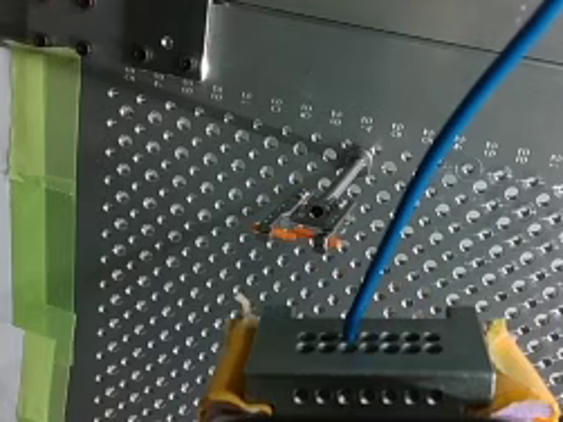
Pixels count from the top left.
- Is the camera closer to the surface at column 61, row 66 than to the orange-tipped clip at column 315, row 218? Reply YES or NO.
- NO
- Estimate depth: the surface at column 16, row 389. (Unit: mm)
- 566 millimeters
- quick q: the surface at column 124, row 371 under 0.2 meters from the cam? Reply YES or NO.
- NO
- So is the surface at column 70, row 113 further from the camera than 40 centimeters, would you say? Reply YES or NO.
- YES
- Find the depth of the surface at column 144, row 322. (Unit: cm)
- 51.5 centimeters
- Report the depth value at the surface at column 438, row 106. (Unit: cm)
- 41.4 centimeters
